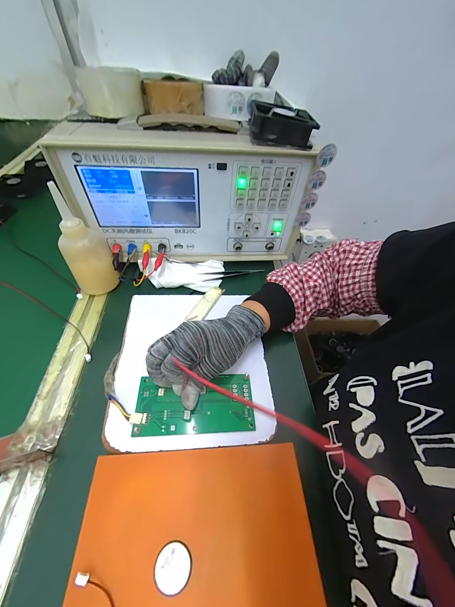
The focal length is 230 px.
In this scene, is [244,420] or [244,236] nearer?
[244,420]

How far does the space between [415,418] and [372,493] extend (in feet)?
0.225

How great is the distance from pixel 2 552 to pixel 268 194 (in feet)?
1.582

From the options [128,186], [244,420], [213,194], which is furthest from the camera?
[213,194]

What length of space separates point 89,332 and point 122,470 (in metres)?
0.193

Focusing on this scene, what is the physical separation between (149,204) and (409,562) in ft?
1.445

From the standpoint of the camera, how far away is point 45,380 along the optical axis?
0.952 ft

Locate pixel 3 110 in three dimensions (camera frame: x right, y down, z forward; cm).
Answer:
(-38.7, -33.3, 39.6)

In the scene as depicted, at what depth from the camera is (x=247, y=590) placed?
183 millimetres

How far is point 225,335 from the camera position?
0.855 feet

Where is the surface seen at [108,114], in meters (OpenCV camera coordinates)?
(-0.162, -0.258, 0.313)

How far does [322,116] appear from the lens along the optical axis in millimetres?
558

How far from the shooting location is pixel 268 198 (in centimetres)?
34.8

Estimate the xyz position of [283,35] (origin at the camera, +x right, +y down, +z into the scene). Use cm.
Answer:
(8.0, -38.6, 33.0)

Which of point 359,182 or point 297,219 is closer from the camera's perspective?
point 297,219

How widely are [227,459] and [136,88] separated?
0.485 m

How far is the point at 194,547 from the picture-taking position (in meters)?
0.195

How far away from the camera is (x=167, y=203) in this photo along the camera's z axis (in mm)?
345

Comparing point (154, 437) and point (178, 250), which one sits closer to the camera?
point (154, 437)

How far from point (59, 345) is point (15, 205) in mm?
405

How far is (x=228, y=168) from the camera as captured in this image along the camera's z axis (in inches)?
12.35

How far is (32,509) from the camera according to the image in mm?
218

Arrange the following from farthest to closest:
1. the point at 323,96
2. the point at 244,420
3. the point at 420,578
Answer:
the point at 323,96 → the point at 244,420 → the point at 420,578
